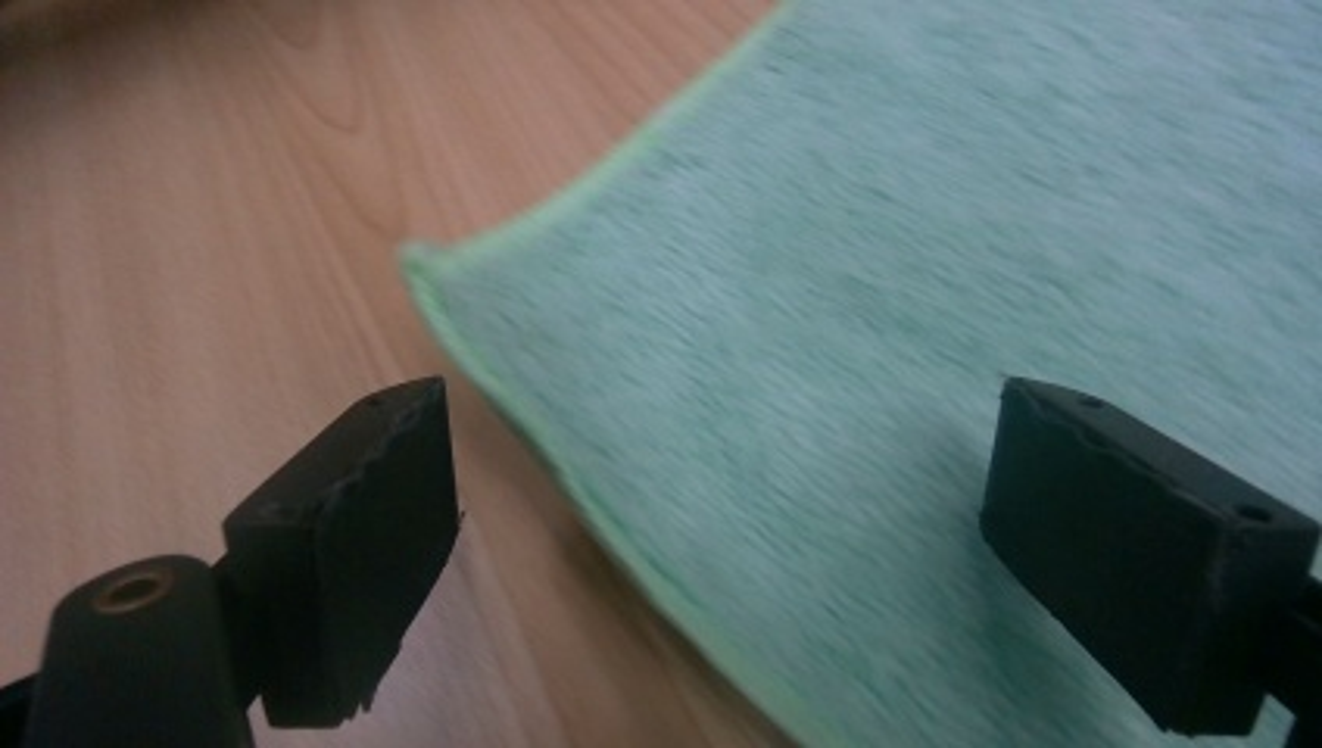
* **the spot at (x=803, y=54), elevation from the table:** 0.0 cm.
